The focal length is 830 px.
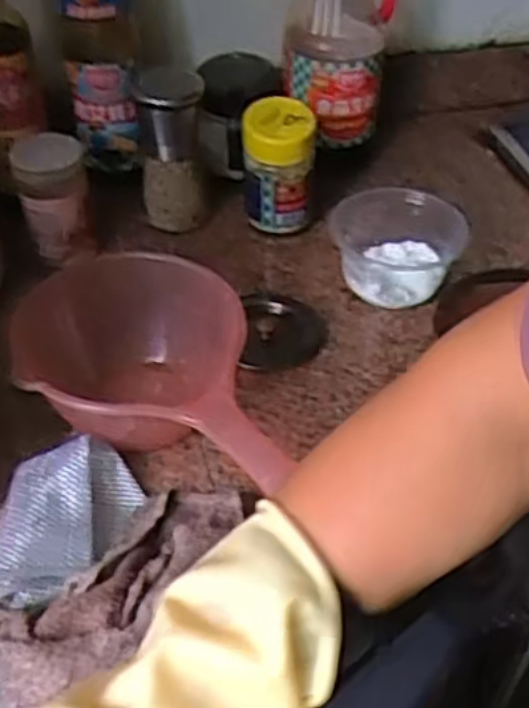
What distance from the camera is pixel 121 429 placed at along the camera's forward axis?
0.552m

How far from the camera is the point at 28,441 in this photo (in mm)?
613

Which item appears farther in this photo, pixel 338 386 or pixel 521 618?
pixel 521 618

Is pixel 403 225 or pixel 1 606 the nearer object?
pixel 1 606

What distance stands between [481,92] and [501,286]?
1.141ft

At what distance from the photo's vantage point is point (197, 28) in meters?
1.041

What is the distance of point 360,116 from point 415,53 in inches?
6.58

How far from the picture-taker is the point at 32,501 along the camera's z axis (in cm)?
53.3

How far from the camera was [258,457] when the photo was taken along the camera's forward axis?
0.503 m

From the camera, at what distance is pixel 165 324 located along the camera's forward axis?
0.647 m

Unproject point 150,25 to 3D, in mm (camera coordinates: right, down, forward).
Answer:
(-100, -291, 770)

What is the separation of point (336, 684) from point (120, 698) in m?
0.080

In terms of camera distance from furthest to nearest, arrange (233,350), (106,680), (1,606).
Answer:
(233,350)
(1,606)
(106,680)

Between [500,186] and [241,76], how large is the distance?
292 millimetres

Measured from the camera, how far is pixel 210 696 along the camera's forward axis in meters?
0.297

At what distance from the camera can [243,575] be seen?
1.023ft

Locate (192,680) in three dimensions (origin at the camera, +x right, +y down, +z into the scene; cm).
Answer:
(-2.6, 11.9, 29.7)

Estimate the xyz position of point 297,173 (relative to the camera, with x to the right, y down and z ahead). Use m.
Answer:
(0.030, -0.159, 0.749)

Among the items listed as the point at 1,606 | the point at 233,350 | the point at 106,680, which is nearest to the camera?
the point at 106,680

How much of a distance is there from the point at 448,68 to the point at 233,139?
1.020 ft

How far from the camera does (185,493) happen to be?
578 millimetres

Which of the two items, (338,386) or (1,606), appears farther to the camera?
(338,386)

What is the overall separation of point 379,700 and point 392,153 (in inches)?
28.20
